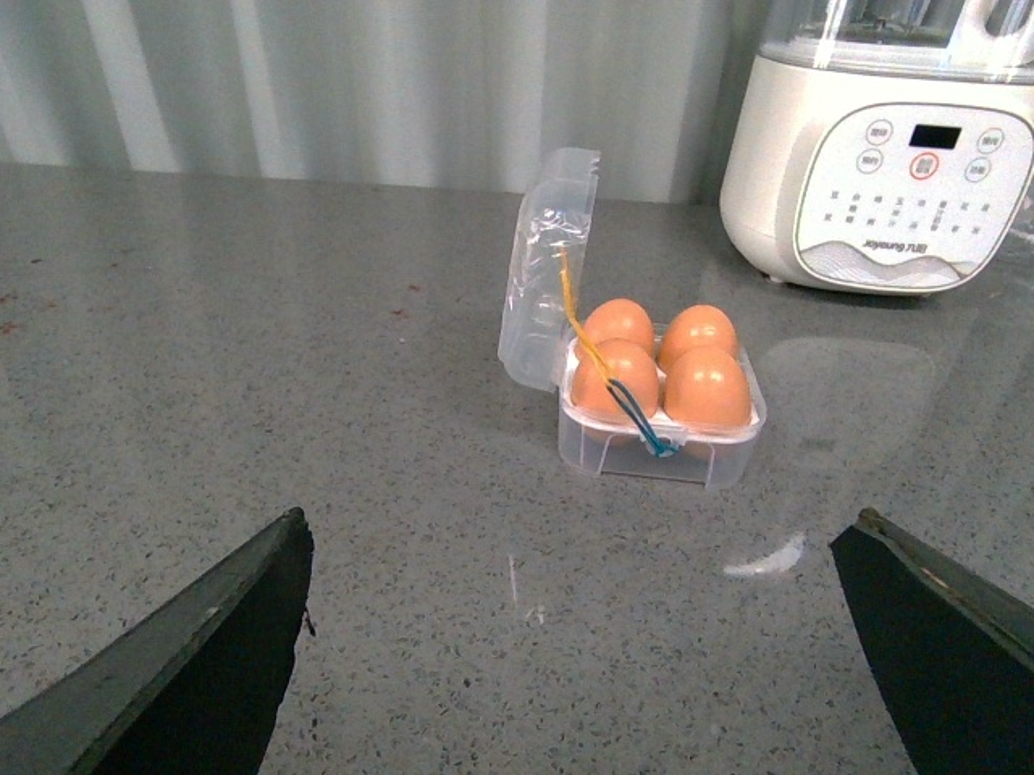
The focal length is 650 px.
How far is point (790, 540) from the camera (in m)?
0.30
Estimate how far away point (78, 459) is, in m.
0.32
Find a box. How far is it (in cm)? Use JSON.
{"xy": [543, 351], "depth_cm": 32.4}
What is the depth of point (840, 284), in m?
0.51
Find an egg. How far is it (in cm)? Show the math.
Location: (701, 323)
Endpoints: (661, 343), (732, 327)
Apparent size = √((732 - 661)² + (343 - 327)²) = 73 px
Physical size ≈ 3.8 cm
Depth = focal length × physical size / apparent size = 650 × 3.8 / 73 = 33.8 cm
